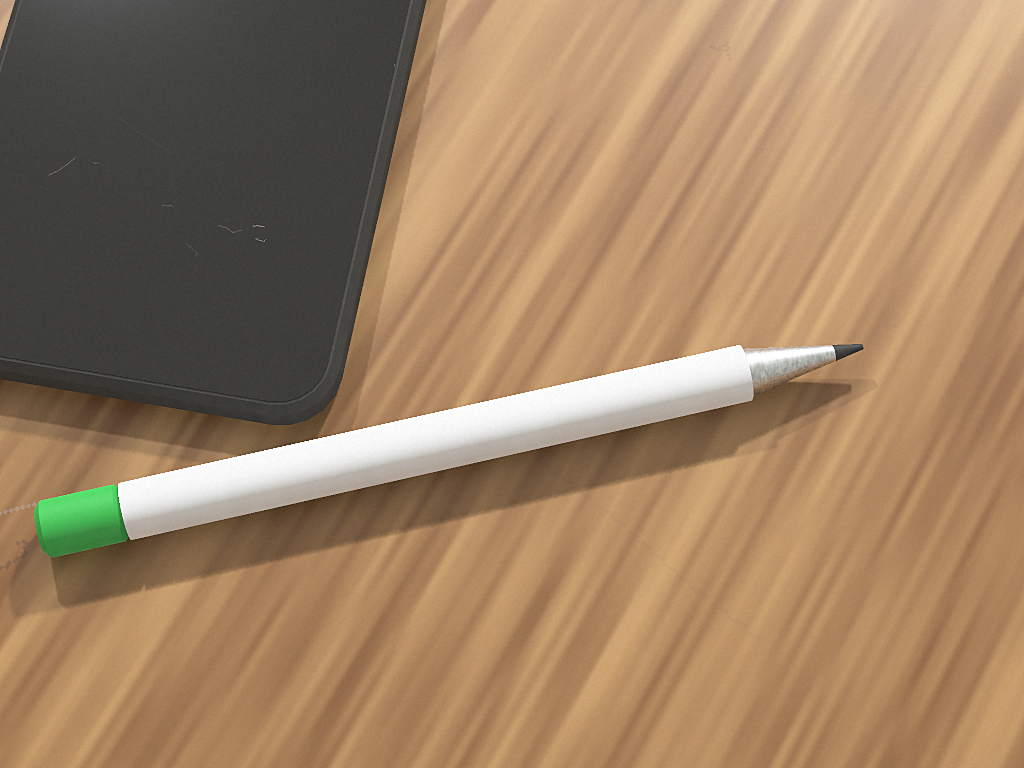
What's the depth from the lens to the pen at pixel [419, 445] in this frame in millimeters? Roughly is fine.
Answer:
341 millimeters
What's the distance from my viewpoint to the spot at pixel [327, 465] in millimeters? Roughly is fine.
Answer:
340 millimeters
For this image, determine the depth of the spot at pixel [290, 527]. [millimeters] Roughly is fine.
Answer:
346 millimeters
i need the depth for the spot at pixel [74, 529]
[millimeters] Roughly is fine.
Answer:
336 millimeters
